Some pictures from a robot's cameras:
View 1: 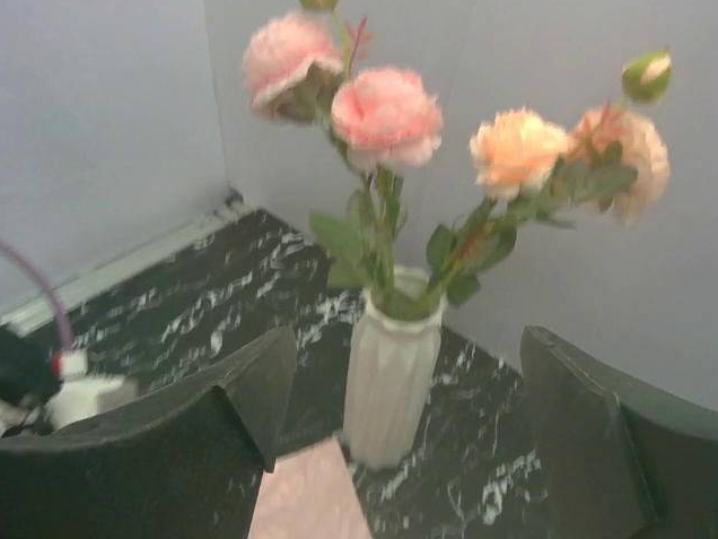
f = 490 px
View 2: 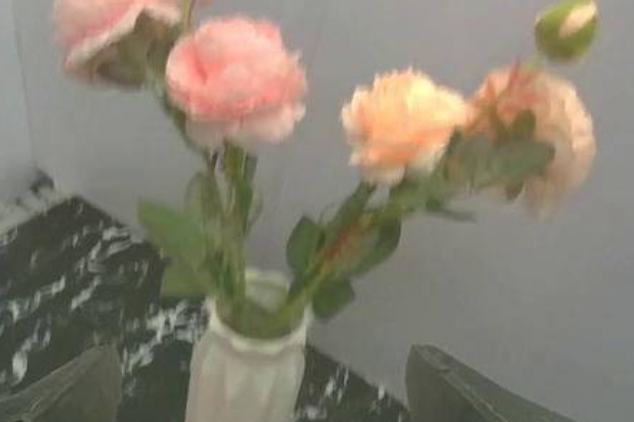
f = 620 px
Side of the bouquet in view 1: right.
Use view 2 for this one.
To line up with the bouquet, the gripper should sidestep right.
